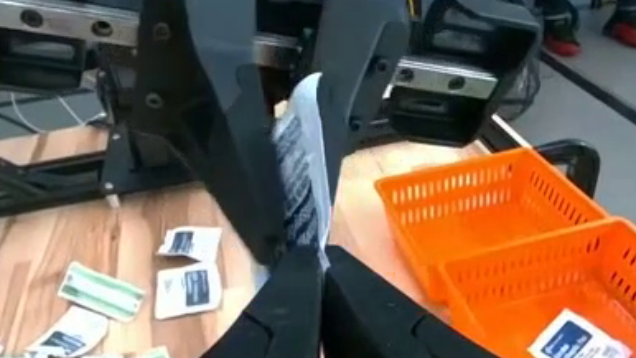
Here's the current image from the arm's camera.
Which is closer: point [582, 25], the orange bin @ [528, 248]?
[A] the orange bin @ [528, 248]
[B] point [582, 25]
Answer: [A] the orange bin @ [528, 248]
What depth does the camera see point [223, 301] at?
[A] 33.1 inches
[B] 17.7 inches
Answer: [B] 17.7 inches
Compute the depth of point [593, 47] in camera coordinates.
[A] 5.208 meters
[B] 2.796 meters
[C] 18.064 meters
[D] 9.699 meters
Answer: [B] 2.796 meters
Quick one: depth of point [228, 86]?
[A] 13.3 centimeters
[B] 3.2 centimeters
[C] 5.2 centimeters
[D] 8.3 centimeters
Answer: [A] 13.3 centimeters
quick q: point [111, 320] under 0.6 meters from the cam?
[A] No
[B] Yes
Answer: [B] Yes
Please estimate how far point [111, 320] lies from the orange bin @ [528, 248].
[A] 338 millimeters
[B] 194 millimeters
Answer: [A] 338 millimeters
